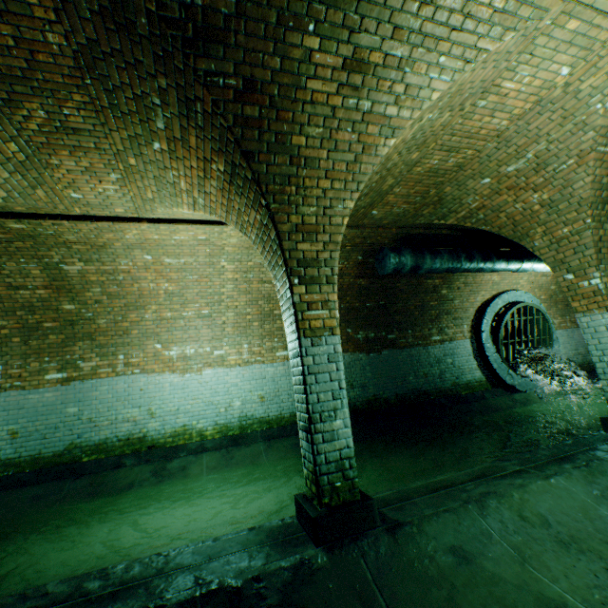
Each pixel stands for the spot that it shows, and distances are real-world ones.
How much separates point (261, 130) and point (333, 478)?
3330 mm

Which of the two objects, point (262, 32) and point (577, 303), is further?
point (577, 303)

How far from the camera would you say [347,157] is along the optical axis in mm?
3176

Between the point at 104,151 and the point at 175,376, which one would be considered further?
the point at 175,376

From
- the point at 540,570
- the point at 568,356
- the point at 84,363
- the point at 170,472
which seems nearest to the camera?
the point at 540,570

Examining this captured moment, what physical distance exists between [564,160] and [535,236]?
1349 mm

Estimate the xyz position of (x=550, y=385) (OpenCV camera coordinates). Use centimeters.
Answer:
(850, 280, 1048)

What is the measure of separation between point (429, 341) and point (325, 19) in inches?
344

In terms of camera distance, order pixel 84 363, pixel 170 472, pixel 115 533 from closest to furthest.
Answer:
pixel 115 533, pixel 170 472, pixel 84 363

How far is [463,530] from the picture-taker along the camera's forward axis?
274 cm

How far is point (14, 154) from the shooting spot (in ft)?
11.6

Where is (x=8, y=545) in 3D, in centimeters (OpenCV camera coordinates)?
(-435, 355, 447)

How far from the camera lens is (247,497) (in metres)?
5.18

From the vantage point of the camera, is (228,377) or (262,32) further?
(228,377)

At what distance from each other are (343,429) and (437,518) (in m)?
1.16

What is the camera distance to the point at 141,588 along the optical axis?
234 centimetres

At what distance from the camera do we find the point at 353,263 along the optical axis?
26.5 feet

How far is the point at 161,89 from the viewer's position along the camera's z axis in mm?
2787

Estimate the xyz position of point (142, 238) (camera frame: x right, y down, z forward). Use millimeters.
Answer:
(-3027, -1223, 5715)

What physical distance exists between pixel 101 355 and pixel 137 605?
5.82 metres

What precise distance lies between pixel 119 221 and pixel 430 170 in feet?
17.1

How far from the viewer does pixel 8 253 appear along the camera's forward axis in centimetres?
560

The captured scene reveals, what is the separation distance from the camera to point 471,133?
165 inches
